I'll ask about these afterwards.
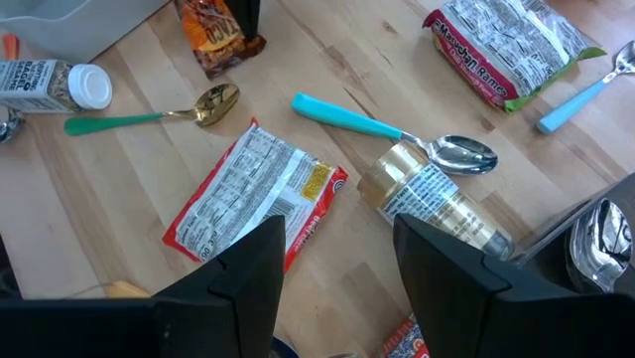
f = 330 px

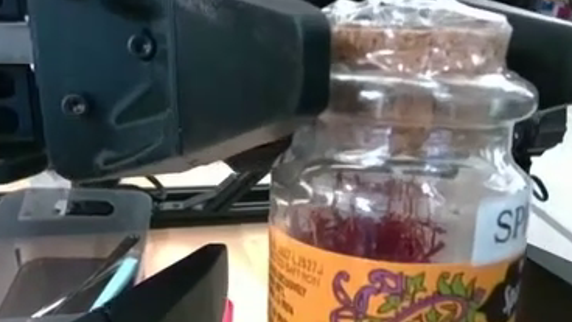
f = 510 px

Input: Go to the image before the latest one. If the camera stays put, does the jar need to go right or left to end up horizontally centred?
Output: Right
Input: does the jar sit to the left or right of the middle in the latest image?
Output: Right
